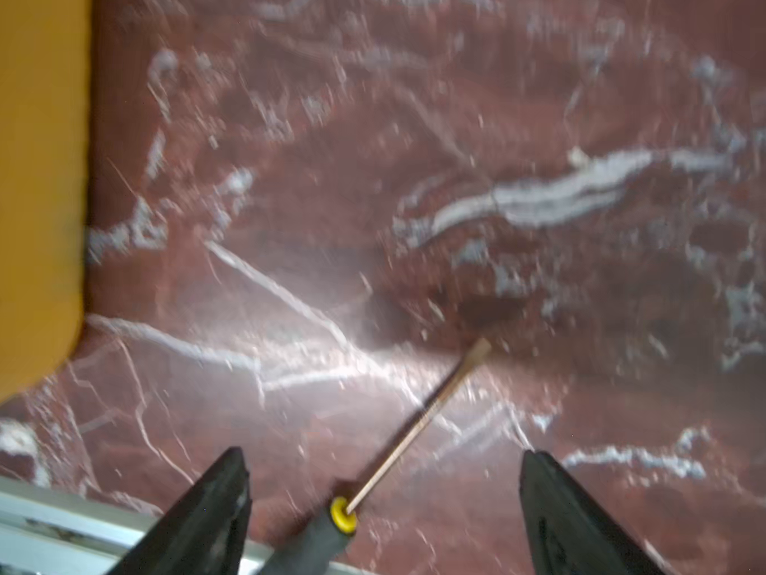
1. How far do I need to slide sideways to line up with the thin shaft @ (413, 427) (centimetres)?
Right: 1.3 centimetres
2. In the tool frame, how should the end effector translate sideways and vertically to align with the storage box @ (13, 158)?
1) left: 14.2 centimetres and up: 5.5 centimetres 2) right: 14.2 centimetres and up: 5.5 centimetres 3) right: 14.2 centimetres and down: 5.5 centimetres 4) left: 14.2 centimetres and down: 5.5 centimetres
1
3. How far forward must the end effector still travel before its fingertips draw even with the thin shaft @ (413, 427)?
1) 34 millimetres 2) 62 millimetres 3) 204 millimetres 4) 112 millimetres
2
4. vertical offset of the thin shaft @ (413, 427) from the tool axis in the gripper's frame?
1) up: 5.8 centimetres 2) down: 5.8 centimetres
2
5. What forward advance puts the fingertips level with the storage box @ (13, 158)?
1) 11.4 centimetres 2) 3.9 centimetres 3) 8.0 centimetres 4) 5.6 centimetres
3
